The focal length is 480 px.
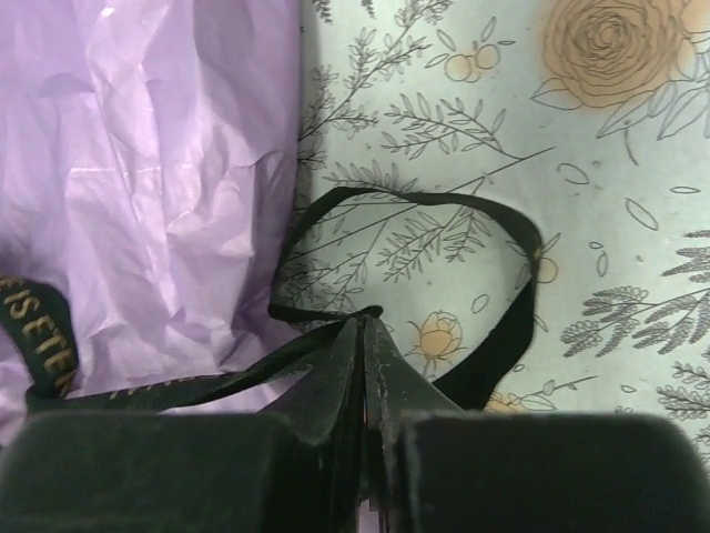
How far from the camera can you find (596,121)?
5.98 inches

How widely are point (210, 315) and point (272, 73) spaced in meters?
0.09

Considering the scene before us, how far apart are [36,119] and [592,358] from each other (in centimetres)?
23.2

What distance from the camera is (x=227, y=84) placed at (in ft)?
0.51

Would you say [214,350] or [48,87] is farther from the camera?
[48,87]

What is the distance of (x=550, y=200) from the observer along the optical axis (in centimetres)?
16.1

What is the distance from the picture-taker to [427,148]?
177 mm

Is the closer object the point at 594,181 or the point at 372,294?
the point at 594,181

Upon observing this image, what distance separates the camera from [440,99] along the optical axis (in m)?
0.17

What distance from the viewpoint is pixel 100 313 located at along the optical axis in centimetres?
17.4

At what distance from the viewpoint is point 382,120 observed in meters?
0.18

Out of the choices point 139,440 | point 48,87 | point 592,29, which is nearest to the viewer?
point 139,440

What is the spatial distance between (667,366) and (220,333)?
5.83 inches

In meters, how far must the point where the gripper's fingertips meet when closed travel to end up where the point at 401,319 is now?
0.04

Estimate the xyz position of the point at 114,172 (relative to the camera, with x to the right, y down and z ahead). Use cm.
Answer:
(-8.4, -3.3, 17.0)

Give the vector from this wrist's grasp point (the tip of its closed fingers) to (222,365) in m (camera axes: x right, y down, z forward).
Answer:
(-0.049, 0.014, 0.016)

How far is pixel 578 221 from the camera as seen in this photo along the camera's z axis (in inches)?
6.22

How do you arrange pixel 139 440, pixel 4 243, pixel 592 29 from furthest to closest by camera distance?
pixel 4 243 → pixel 592 29 → pixel 139 440

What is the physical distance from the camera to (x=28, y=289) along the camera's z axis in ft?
0.66

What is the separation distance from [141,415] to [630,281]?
15.9 cm

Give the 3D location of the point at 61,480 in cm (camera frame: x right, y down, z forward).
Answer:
(-1.9, 1.4, 3.2)

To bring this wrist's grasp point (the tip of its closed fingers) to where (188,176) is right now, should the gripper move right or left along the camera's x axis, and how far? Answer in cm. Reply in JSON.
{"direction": "left", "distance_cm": 5.8}

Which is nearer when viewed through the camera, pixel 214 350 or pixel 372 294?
pixel 214 350

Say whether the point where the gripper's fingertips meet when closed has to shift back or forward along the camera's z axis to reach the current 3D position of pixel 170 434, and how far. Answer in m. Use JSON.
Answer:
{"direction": "back", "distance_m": 0.115}

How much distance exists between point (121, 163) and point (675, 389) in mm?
199

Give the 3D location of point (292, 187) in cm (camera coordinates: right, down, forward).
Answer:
(-2.4, -3.0, 18.5)

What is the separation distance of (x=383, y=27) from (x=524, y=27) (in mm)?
51
